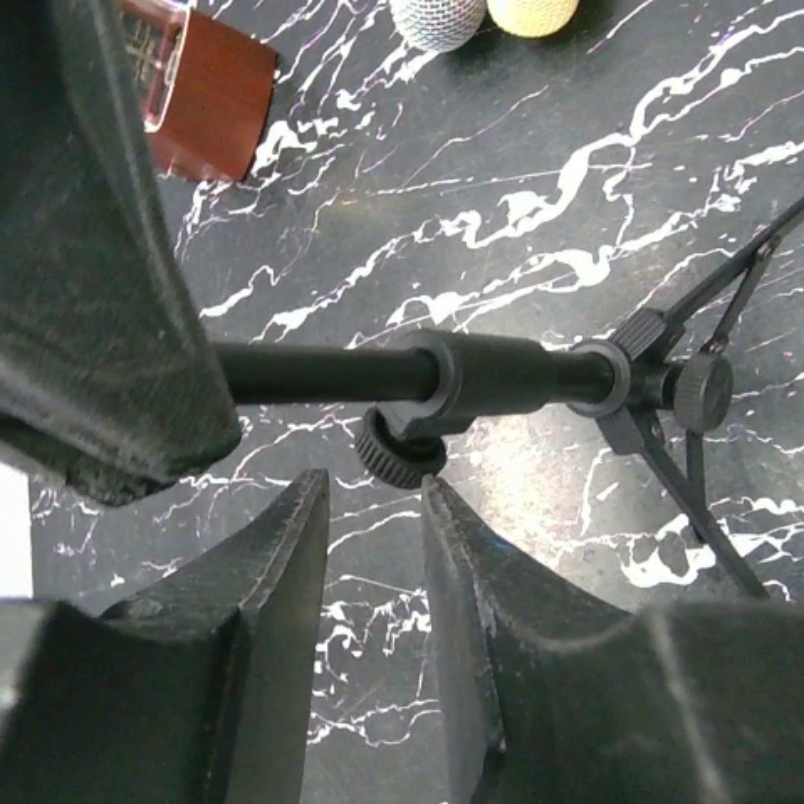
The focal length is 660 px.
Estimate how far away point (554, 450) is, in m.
0.294
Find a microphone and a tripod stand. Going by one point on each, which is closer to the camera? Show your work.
Microphone: at (437, 26), depth: about 32.2 cm
Tripod stand: at (440, 381), depth: about 13.0 cm
Depths: 13.0 < 32.2
Answer: tripod stand
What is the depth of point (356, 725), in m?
0.341
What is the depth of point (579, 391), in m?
0.166
